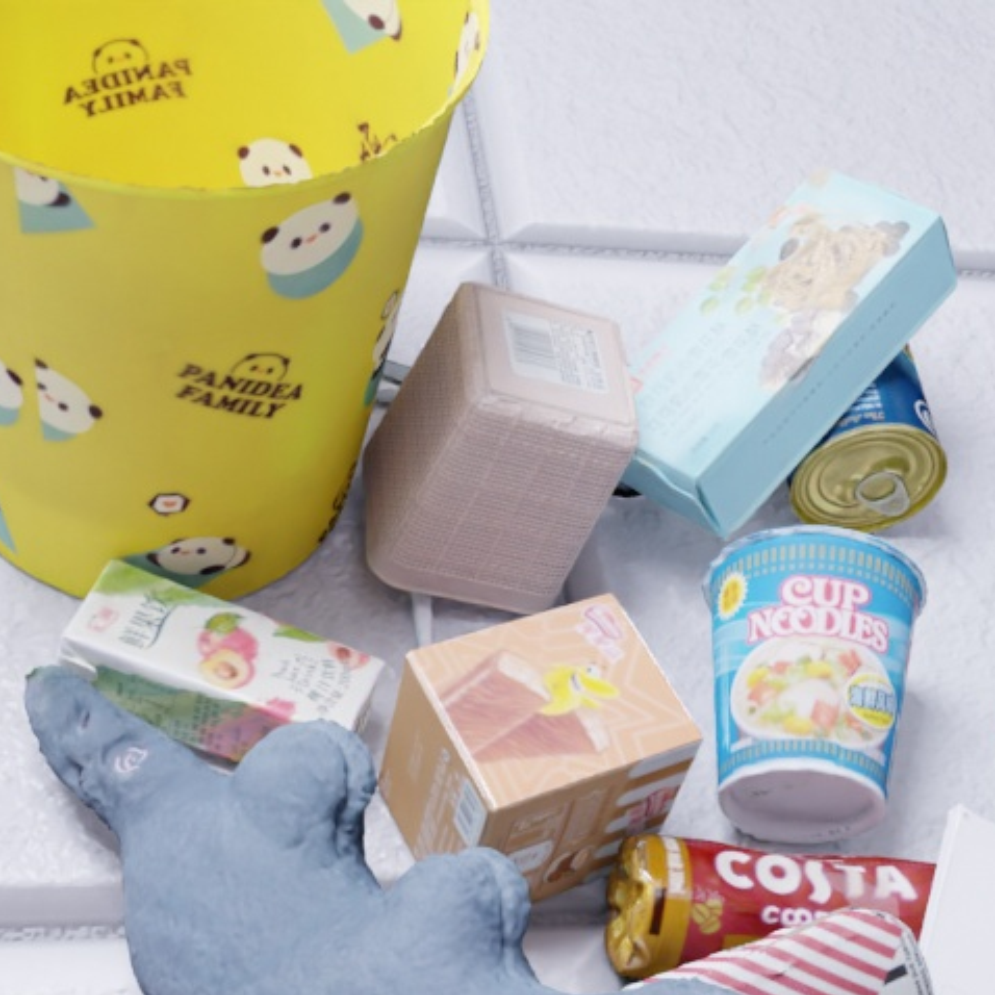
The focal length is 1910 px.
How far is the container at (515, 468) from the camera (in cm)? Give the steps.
Opposite edges: (566, 307), (412, 594)
Physical size ≈ 14.1 cm
Size in the image = √((566 − 412)² + (594 − 307)²) = 326 px
Depth = focal length × physical size ÷ size in the image = 1910 × 14.1 ÷ 326 = 82.6 cm
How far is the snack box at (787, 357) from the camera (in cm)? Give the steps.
Opposite edges: (907, 199), (643, 496)
Physical size ≈ 18.2 cm
Size in the image = √((907 − 643)² + (496 − 199)²) = 397 px
Depth = focal length × physical size ÷ size in the image = 1910 × 18.2 ÷ 397 = 87.6 cm
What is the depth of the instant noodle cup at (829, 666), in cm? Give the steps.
Opposite edges: (815, 526), (815, 844)
Physical size ≈ 13.6 cm
Size in the image = 844 − 526 = 318 px
Depth = focal length × physical size ÷ size in the image = 1910 × 13.6 ÷ 318 = 81.7 cm
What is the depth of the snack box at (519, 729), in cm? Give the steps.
Opposite edges: (392, 819), (668, 680)
Physical size ≈ 12.3 cm
Size in the image = √((668 − 392)² + (819 − 680)²) = 309 px
Depth = focal length × physical size ÷ size in the image = 1910 × 12.3 ÷ 309 = 76.0 cm
